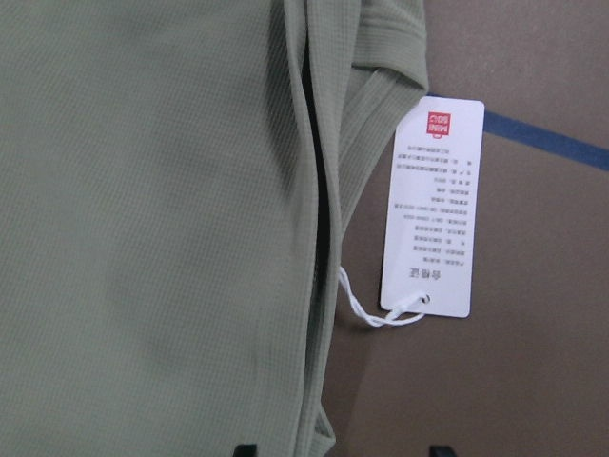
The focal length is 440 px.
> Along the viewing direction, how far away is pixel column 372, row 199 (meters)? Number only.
0.205
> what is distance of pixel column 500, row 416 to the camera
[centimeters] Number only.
19.5
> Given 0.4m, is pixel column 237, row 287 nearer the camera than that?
yes
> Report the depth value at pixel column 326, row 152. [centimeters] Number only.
18.9
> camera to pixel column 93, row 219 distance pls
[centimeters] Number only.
19.7
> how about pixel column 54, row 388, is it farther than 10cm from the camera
yes
